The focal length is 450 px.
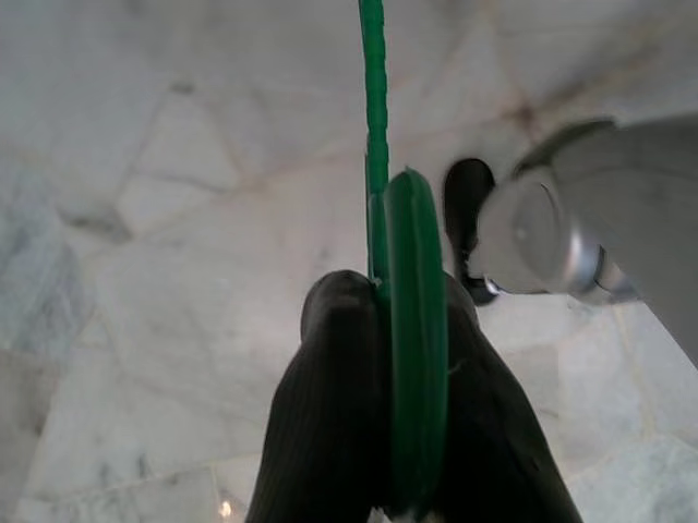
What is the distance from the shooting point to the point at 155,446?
719 millimetres

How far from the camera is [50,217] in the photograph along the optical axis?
2.207 feet

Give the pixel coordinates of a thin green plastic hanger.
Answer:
(410, 327)

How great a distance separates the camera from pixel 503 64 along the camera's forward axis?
0.55 m

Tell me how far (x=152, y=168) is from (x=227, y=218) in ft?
0.43

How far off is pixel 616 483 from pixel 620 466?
26 mm

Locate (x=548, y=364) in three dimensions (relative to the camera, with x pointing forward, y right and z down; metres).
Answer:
(0.619, 0.276, 0.148)

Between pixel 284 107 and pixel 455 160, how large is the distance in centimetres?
23.8

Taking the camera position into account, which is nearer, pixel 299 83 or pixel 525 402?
pixel 525 402

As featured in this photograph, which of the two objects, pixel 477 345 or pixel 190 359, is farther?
pixel 190 359

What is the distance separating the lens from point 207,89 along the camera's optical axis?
597 millimetres

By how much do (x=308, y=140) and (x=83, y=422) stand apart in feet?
1.96

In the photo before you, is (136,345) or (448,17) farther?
(136,345)

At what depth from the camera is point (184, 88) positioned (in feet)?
1.97

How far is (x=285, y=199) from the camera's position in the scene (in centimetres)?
61.2

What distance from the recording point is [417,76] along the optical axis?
22.12 inches

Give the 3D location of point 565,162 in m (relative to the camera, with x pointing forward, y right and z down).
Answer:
(0.239, 0.116, -0.053)

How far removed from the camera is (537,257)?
0.28 m
